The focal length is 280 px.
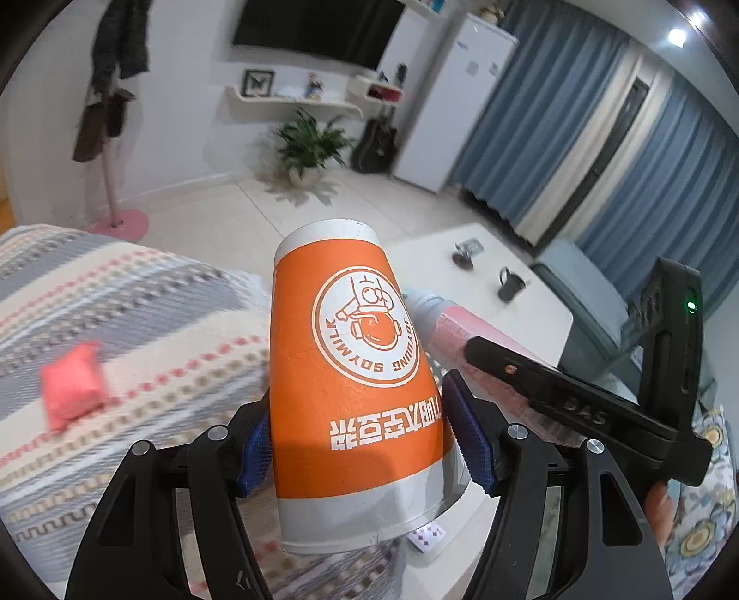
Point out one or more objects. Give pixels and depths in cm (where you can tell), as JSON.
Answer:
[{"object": "pink packet", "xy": [69, 393]}, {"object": "striped blanket", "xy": [139, 305], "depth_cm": 16.2}, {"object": "upside-down orange paper cup", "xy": [351, 369], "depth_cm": 9.3}]

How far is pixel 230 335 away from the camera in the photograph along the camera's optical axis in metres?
0.182

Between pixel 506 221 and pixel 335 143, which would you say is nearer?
pixel 335 143

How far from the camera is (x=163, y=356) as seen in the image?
0.496 feet

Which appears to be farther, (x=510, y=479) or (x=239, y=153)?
(x=239, y=153)

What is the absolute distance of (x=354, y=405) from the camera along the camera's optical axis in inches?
3.42

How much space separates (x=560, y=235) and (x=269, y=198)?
2.358 m

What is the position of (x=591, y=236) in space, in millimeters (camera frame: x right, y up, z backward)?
(1907, 594, -1842)

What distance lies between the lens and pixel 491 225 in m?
2.485

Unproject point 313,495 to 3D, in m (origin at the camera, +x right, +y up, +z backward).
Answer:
(-0.017, -0.058, -0.072)

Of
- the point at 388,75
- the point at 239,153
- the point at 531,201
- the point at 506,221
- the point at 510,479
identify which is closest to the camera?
the point at 510,479

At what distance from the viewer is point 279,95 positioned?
134.5cm

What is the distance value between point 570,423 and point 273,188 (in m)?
1.939

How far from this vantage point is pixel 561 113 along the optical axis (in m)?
1.582

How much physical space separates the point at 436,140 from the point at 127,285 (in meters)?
2.480

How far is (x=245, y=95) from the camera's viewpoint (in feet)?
3.858

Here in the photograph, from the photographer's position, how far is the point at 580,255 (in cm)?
168.3

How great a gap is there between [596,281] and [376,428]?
211.6 centimetres
